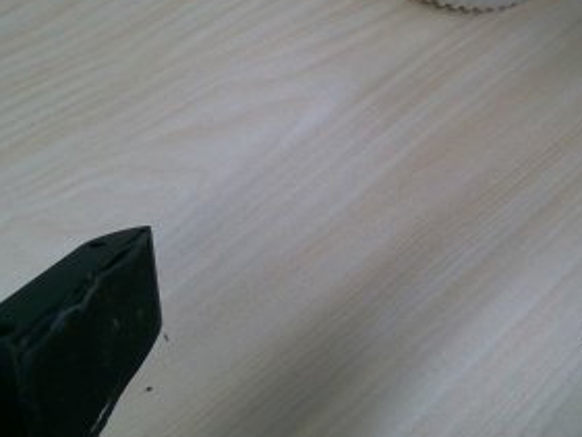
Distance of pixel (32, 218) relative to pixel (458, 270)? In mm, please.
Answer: 168 millimetres.
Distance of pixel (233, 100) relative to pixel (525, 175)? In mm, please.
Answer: 135 millimetres.
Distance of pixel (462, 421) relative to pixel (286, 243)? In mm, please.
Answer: 93 millimetres.
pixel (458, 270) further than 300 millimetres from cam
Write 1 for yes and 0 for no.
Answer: 0
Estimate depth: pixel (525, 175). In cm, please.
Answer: 19.3 centimetres.
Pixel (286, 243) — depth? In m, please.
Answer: 0.180 metres.
